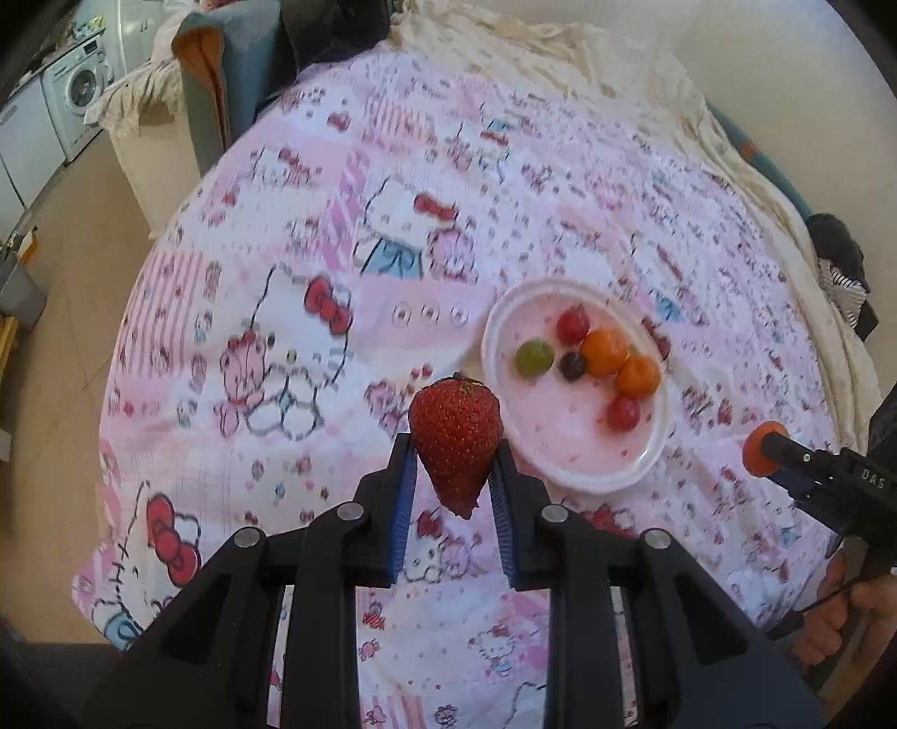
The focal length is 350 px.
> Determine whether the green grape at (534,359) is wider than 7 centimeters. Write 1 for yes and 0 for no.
0
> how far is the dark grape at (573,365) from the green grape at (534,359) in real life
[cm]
About 4.5 centimeters.
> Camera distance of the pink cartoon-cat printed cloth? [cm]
About 23.2 centimeters.
